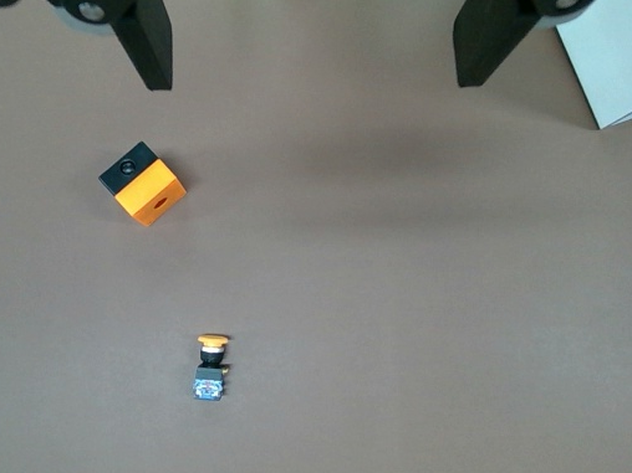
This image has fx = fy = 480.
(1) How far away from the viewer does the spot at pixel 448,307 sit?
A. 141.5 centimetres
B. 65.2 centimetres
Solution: B
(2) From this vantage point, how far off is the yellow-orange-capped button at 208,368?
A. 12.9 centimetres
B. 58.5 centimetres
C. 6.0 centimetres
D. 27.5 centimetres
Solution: B
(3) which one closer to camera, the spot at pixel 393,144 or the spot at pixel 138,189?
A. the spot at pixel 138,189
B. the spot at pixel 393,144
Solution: A
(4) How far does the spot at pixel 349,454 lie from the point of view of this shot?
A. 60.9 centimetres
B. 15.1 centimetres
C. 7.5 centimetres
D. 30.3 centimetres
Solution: A
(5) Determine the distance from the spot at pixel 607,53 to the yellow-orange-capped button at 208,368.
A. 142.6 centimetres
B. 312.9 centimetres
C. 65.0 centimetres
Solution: C
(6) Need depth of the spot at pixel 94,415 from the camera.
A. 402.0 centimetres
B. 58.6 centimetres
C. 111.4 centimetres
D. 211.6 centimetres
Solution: B
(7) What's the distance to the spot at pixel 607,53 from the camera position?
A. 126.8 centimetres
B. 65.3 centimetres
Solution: B
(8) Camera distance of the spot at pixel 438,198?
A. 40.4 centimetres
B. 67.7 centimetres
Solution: B
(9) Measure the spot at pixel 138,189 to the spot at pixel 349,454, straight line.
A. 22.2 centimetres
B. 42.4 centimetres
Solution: B
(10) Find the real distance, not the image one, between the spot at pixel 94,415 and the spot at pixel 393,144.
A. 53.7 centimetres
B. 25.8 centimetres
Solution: A
